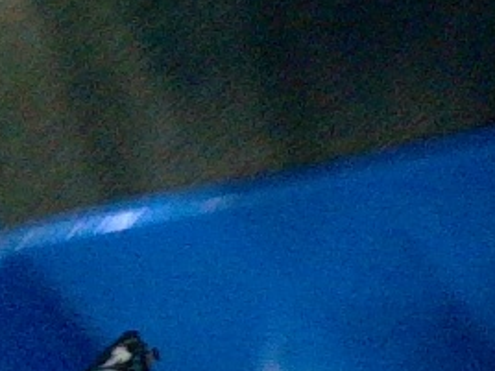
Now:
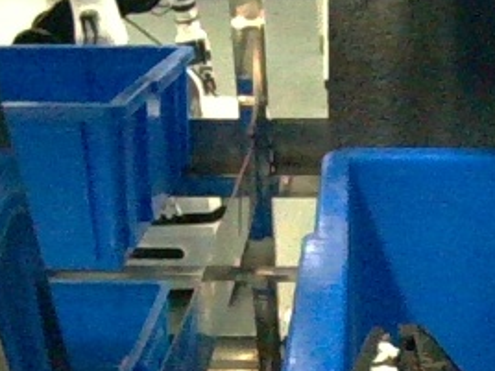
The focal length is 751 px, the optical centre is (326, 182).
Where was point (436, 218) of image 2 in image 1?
[177, 299]
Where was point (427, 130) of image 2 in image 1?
[131, 170]
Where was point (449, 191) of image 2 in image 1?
[181, 257]
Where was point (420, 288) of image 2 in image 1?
out of view
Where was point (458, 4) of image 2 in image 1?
out of view
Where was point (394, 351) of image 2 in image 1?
on the gripper
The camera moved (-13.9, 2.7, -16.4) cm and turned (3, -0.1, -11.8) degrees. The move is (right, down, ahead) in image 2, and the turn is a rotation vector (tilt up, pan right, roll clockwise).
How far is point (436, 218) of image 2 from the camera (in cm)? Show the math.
In image 1: (177, 299)
Lens distortion: small
Without the rotation = (177, 299) rotated by (-3, 0.1, 11.8) degrees = (152, 306)
Shift in x = 152 − 436 = -284 px
Pixels from centre = 152 − 326 = -174 px
Depth = (focal length × move right − pixels from centre × move ahead) / shift = (751 × (-13.9) − (-174) × (-16.4)) / (-284) = (-10438.9 − 2853.6) / (-284) = -13292.5 / (-284) = 46.8 cm
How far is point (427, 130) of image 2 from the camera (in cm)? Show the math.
In image 1: (131, 170)
Lens distortion: small
Without the rotation = (131, 170) rotated by (-3, 0.1, 11.8) degrees = (135, 170)
Shift in x = 135 − 427 = -292 px
Pixels from centre = 135 − 326 = -191 px
Depth = (focal length × move right − pixels from centre × move ahead) / shift = (751 × (-13.9) − (-191) × (-16.4)) / (-292) = (-10438.9 − 3132.4) / (-292) = -13571.3 / (-292) = 46.5 cm
